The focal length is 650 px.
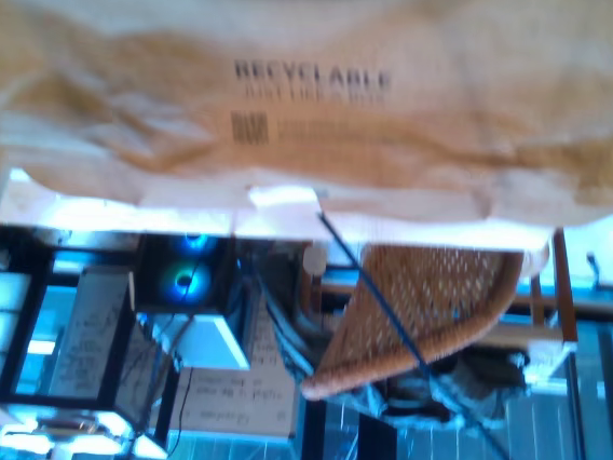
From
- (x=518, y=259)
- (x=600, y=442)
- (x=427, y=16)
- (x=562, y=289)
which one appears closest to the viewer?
(x=427, y=16)

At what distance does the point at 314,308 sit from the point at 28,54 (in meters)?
1.525

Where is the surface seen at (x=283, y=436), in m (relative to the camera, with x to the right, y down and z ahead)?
(-0.076, 0.682, 2.173)

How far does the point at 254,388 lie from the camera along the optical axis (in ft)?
7.327

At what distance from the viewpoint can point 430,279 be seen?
1289 mm

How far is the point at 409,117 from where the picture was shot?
1.300 ft

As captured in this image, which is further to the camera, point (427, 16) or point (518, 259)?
point (518, 259)

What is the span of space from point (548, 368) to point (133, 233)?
1373 mm

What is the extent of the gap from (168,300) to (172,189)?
1.139 m

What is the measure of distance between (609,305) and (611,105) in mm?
2229

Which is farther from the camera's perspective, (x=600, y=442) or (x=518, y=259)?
(x=600, y=442)

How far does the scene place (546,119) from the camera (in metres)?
0.389

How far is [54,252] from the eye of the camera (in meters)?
2.356

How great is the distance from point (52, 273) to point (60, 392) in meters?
0.424

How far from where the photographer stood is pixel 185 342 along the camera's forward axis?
68.58 inches

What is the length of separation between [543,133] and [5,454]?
2.161 metres

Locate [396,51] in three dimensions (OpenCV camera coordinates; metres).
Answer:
(0.049, -0.097, 0.359)

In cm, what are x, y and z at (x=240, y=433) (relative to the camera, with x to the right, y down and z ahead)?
(-21.9, 67.3, 218.0)

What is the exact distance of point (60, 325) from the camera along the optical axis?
2.361 metres

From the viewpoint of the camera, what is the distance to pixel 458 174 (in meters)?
0.429

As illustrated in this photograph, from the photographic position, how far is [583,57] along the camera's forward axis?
352mm

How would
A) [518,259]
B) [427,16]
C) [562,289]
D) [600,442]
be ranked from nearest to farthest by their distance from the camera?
[427,16] < [518,259] < [562,289] < [600,442]

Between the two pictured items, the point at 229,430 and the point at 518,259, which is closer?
the point at 518,259
